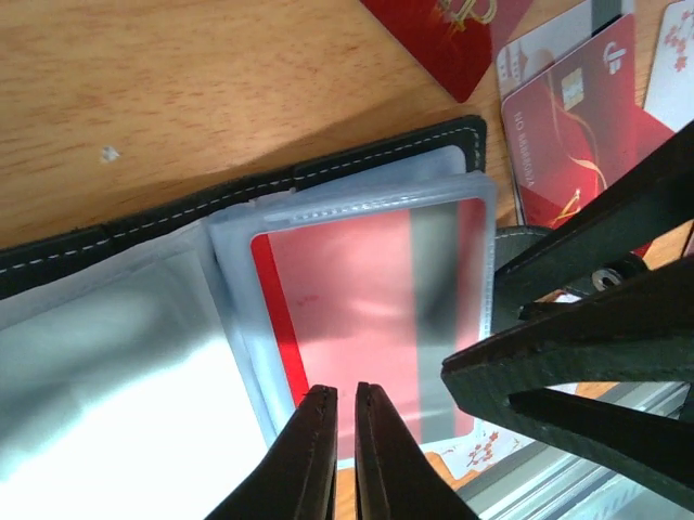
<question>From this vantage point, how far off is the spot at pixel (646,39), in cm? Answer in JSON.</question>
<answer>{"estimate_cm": 13.8}</answer>
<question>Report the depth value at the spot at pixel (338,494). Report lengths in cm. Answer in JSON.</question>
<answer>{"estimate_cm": 16.4}</answer>
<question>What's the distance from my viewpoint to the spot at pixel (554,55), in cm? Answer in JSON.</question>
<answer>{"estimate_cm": 12.4}</answer>
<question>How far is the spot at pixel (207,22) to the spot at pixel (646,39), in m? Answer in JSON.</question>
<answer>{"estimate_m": 0.139}</answer>
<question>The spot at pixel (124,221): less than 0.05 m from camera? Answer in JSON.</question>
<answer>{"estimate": false}</answer>
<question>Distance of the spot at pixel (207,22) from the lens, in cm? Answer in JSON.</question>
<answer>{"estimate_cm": 8.2}</answer>
